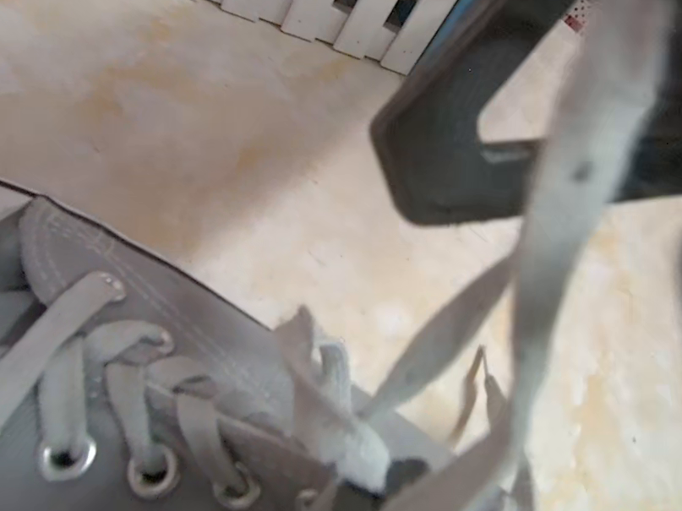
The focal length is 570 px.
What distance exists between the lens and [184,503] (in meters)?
0.12

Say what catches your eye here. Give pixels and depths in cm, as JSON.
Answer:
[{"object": "grey sneaker", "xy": [19, 464], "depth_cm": 11.0}, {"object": "pale floor", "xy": [2, 42], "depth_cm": 20.7}]

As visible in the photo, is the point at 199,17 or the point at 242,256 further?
the point at 199,17

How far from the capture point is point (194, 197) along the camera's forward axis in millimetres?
210

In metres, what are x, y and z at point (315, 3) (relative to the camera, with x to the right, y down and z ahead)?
(-0.013, -0.122, 0.282)

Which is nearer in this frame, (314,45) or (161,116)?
(161,116)

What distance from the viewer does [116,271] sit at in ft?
0.45

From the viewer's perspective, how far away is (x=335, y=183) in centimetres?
24.9

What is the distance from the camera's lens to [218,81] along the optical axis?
250 mm

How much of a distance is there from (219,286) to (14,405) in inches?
3.46

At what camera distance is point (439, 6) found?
29.2 centimetres

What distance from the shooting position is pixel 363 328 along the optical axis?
0.21m

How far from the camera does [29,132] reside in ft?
0.64

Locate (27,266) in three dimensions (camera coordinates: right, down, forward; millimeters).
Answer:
(-65, 1, 126)

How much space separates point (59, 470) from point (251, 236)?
0.365ft

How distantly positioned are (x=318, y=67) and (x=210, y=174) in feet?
0.34

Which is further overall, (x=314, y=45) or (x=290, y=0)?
(x=314, y=45)

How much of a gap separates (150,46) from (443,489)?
217mm
